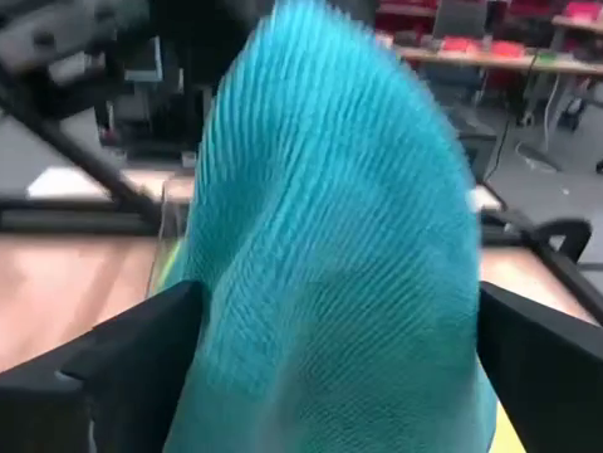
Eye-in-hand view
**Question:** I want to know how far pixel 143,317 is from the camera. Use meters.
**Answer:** 0.080m

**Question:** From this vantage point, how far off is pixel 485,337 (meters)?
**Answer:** 0.096m

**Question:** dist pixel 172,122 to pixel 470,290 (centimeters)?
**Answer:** 272.8cm

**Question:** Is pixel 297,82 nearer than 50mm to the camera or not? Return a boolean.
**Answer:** false

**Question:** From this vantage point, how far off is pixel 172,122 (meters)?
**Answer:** 2.590m

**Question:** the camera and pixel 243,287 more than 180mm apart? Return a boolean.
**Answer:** false

